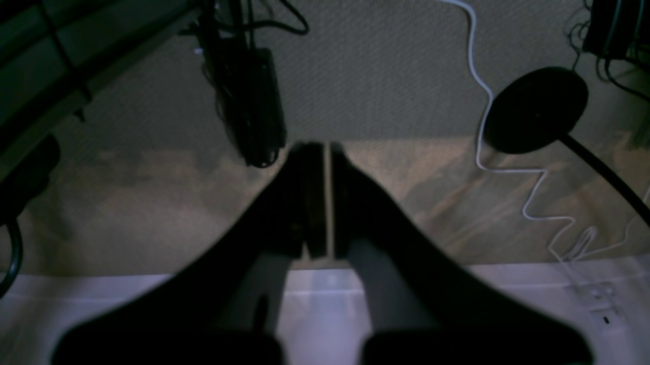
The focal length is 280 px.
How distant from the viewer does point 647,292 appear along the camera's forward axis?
374 mm

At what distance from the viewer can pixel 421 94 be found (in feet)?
0.73

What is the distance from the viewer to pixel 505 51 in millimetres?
207

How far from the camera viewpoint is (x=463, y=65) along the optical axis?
0.694 ft

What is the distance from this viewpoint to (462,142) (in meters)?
0.26

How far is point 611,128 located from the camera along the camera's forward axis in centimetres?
25.6

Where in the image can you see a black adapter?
[254, 102]

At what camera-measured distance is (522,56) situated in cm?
21.0

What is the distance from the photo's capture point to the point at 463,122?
0.24 metres

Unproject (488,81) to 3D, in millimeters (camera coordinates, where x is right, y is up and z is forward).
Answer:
(130, 81, 221)

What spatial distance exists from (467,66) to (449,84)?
0.056ft

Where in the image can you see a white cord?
(489, 101)

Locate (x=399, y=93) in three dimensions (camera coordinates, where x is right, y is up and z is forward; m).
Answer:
(0.059, 0.072, 0.222)
